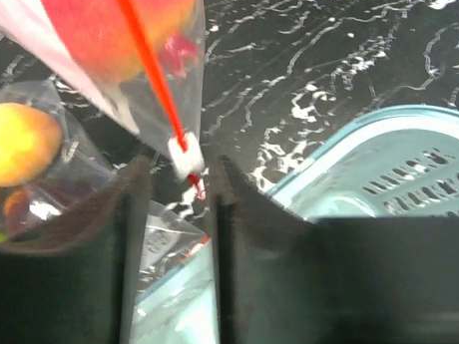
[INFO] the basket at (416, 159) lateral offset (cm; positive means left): -14.5
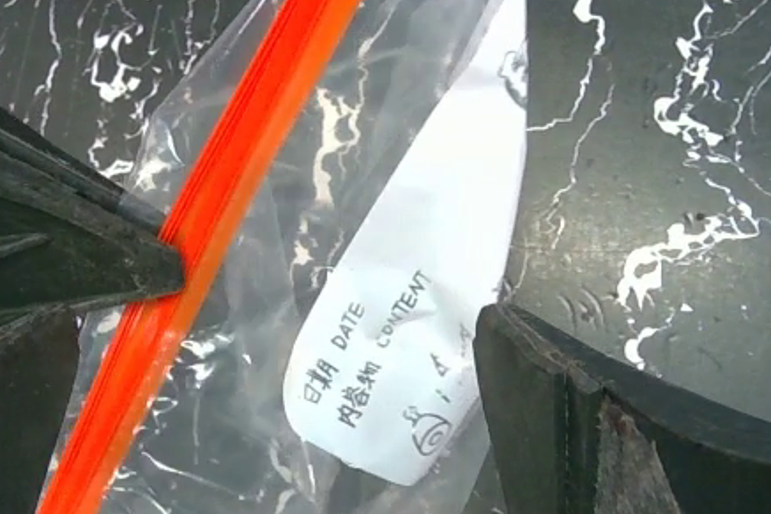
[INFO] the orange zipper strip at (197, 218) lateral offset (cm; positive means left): 2.1
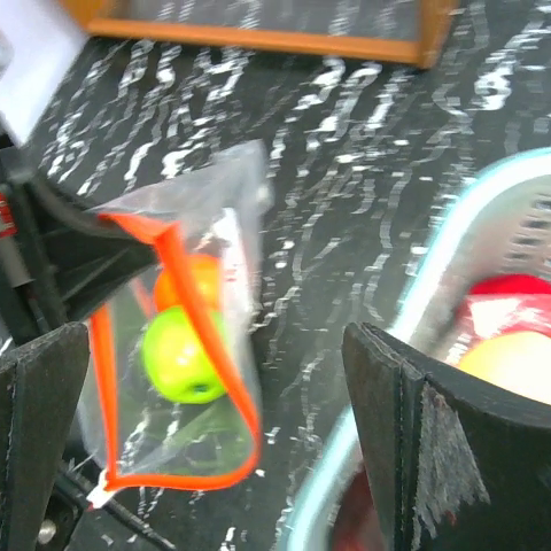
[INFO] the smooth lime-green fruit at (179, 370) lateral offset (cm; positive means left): 3.6
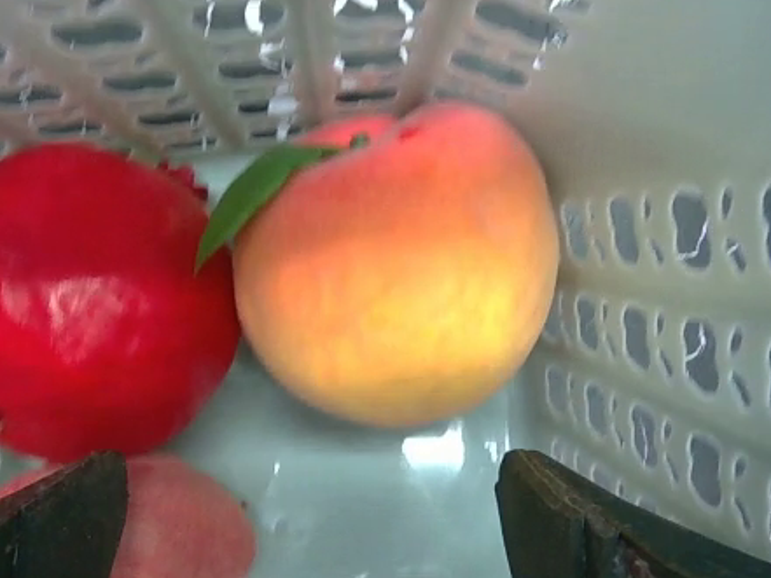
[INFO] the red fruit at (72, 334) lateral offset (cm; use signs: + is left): 4.8
